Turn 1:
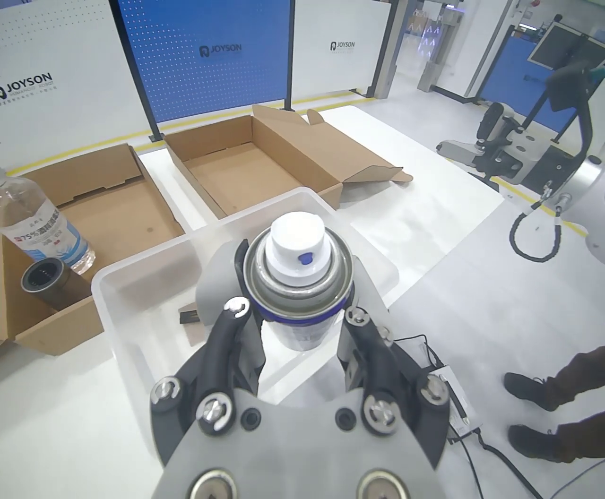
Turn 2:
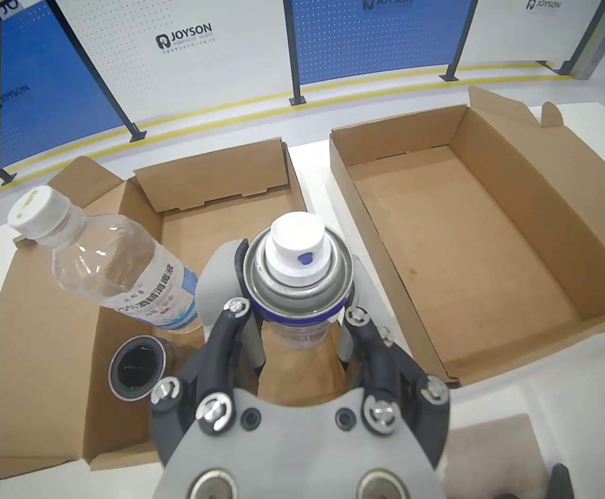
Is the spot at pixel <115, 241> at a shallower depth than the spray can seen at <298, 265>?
no
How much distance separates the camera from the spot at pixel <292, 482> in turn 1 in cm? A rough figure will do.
5 centimetres
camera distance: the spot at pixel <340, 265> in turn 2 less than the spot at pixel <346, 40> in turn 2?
yes
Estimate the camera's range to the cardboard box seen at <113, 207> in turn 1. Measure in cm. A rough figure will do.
41 centimetres
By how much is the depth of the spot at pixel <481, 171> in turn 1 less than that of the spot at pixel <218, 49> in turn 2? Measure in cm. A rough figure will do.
131 centimetres
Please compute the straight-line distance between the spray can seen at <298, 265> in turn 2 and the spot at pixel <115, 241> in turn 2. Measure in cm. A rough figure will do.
13 centimetres
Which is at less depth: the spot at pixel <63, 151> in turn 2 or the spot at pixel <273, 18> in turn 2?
the spot at pixel <273, 18> in turn 2
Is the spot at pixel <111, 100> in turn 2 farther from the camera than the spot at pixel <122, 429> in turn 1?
yes
